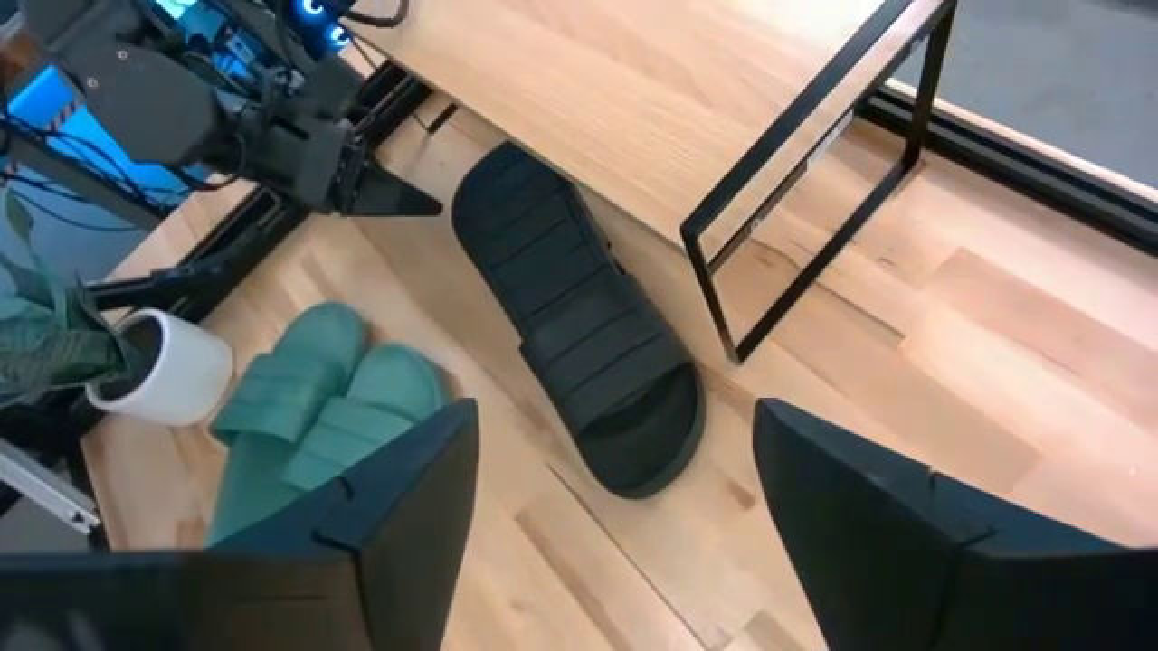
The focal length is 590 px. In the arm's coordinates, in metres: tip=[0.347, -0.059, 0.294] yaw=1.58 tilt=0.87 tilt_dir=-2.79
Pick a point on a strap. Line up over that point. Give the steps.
Strap: pixel (605, 349)
Where the gripper would land: (771, 553)
Error right in the image: about -0.089 m
Error up in the image: about 0.130 m
Image right, in the arm's axes = (cos(yaw), sin(yaw)) = (cos(1.58), sin(1.58)) = (-0.009, 1.000)
Image up, in the arm's axes = (-sin(yaw), cos(yaw)) = (-1.000, -0.009)
Move = error right * image right + error up * image up = -0.089 * (-0.009, 1.000) + 0.130 * (-1.000, -0.009) = (-0.129, -0.090) m
New position = tip + move = (0.347, -0.059) + (-0.129, -0.090) = (0.218, -0.149) m
Length of the move = sqrt((-0.129)^2 + (-0.090)^2) = 0.157 m
Lined up before moving (within 0.02 m)? 0.157 >= 0.02, so no
